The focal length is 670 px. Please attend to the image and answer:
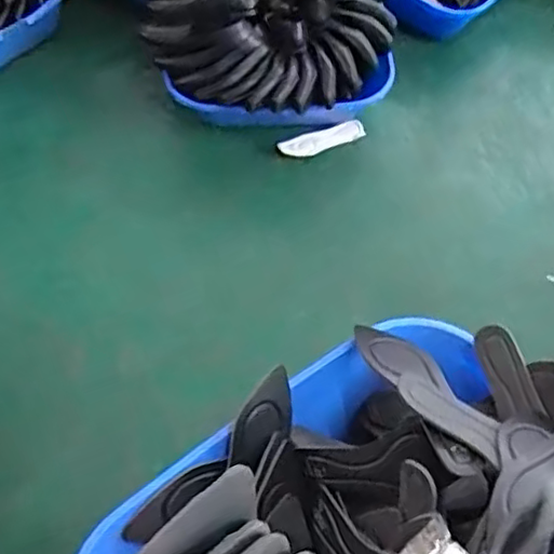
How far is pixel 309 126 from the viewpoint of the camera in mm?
1769

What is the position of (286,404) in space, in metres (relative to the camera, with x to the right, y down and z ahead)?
(0.013, 0.155, 0.805)

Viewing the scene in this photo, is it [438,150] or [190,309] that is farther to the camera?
[438,150]

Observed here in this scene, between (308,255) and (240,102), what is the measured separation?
0.40 m

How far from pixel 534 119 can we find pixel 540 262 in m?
0.43

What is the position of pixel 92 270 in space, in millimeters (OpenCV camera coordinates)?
(-437, -13, 1635)

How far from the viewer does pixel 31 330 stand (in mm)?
1600

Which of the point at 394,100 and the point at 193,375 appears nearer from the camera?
the point at 193,375

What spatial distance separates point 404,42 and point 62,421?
128.4 cm

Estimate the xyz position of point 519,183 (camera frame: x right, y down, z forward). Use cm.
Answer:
(61.0, -23.4, 165.6)

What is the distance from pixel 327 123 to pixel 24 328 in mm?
901

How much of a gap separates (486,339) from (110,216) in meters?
1.10

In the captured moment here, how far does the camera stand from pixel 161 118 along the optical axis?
1717mm

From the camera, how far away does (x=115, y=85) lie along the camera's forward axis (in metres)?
1.88

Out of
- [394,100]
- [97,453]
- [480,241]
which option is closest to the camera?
[97,453]

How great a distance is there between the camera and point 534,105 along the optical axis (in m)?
1.79

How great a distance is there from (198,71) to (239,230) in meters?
0.40

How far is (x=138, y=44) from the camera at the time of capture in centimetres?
187.9

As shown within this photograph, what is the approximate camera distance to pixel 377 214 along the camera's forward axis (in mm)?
1676

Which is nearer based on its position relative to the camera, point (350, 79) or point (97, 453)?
point (97, 453)

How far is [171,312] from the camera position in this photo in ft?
5.13

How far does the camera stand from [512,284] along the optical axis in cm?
156.9

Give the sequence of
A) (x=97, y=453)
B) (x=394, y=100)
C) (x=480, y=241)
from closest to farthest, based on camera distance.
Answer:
(x=97, y=453), (x=480, y=241), (x=394, y=100)
